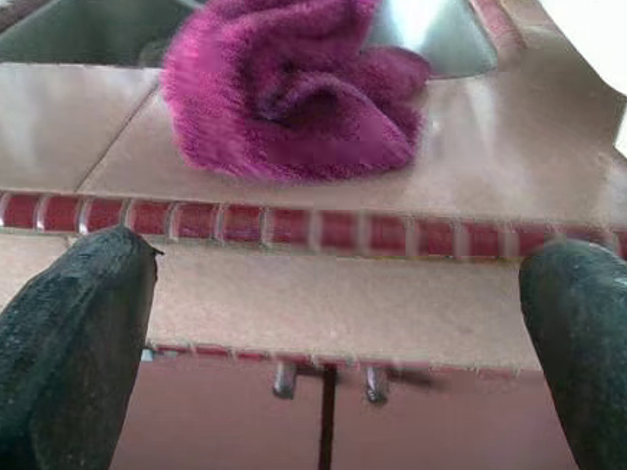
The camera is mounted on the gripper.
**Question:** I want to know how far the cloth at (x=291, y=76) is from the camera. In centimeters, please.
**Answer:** about 24.3 centimetres

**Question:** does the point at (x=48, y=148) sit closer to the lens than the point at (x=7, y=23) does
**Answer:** yes

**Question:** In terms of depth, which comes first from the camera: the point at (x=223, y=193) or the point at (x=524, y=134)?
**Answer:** the point at (x=223, y=193)

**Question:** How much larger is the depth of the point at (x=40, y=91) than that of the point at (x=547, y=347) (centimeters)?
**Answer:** about 24.1 centimetres

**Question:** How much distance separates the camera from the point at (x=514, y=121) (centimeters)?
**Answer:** about 30.8 centimetres

